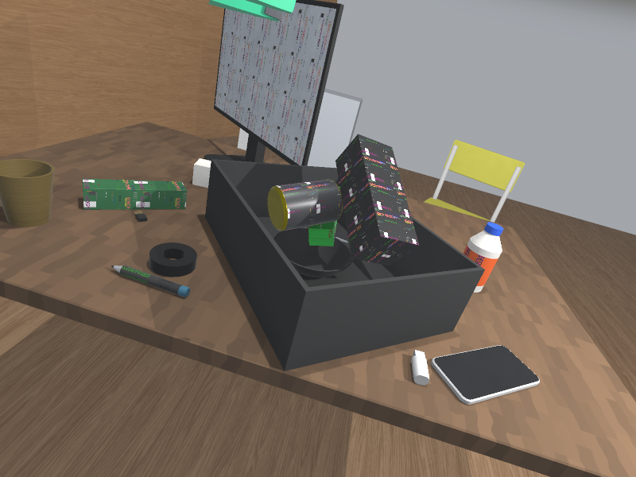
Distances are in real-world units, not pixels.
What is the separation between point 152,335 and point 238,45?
801mm

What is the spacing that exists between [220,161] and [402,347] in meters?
0.45

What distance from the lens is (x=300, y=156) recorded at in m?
0.80

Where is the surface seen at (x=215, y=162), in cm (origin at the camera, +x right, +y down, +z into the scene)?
(-18.4, -13.7, 68.4)

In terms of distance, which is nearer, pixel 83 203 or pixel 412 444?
pixel 83 203

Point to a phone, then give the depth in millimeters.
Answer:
(484,374), 524 millimeters

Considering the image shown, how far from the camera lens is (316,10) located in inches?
28.24

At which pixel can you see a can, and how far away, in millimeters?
[304, 204], 599 millimeters

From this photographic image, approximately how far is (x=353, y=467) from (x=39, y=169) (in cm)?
120.8

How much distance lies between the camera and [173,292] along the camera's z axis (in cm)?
52.6

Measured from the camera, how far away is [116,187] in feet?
2.23

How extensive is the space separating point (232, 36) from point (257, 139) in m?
0.30

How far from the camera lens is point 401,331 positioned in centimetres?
53.6

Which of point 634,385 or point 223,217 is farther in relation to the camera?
point 634,385

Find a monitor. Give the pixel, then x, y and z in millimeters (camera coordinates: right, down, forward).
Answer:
[276, 78], at (-94, -360, 852)

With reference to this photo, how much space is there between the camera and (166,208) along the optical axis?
73.8cm

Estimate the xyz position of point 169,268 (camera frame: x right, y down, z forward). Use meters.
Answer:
(-0.217, 0.044, 0.554)

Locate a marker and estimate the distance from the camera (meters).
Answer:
[153, 280], 0.527 meters

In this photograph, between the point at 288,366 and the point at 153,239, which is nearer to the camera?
the point at 288,366

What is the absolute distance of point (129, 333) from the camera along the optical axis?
47.5 centimetres

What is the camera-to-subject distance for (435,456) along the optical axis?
134.7 centimetres
